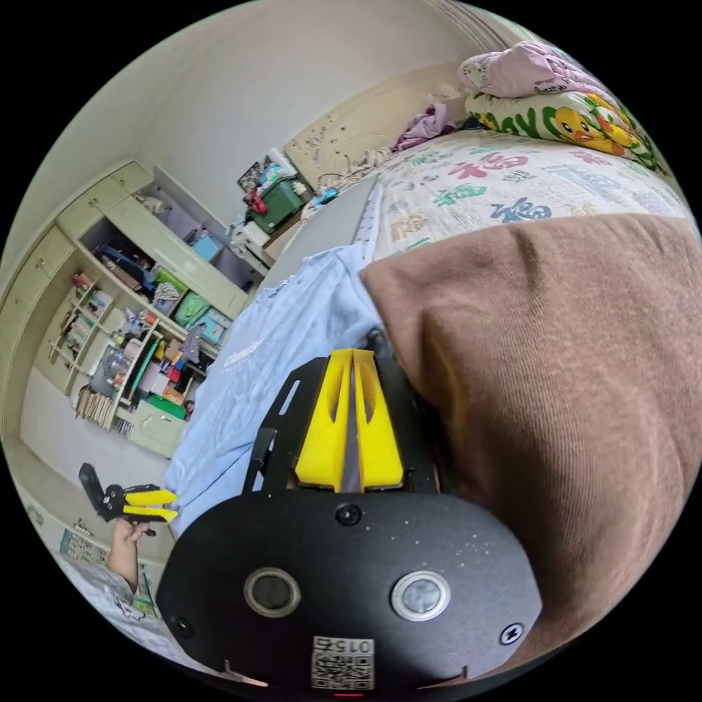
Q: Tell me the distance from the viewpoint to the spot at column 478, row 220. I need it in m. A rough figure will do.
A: around 0.33 m
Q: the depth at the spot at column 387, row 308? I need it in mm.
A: around 149 mm
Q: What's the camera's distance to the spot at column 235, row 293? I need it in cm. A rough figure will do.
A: around 337 cm
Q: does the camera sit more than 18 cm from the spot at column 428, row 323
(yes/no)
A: no
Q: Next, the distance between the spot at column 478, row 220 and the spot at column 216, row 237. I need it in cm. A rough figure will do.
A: around 436 cm
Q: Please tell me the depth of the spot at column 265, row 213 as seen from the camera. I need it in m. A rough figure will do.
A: around 2.30 m
